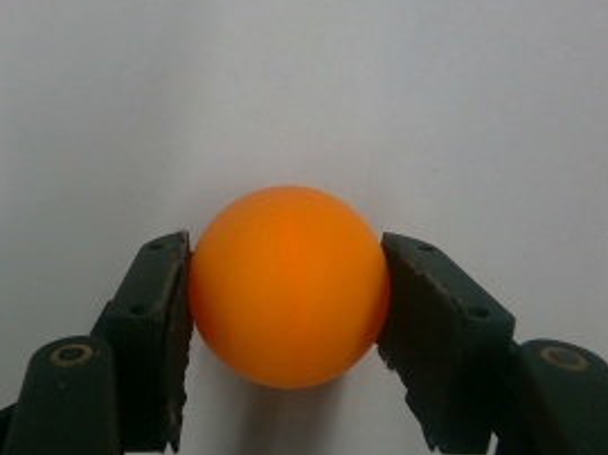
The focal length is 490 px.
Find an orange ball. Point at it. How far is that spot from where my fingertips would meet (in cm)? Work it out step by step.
Where the fingertips would meet: at (284, 273), depth ≈ 11.4 cm
Orange ball: at (287, 262), depth ≈ 7.8 cm
Forward = object depth - fingertip depth = 7.8 - 11.4 = -3.6 cm
Right of the fingertips ≈ -0.3 cm
Down from the fingertips ≈ -0.4 cm
Distance = √(forward² + right² + down²) = √((-3.6)² + (-0.3)² + (-0.4)²) = 3.6 cm
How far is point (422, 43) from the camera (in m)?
0.140
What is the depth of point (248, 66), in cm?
14.4
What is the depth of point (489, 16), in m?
0.139
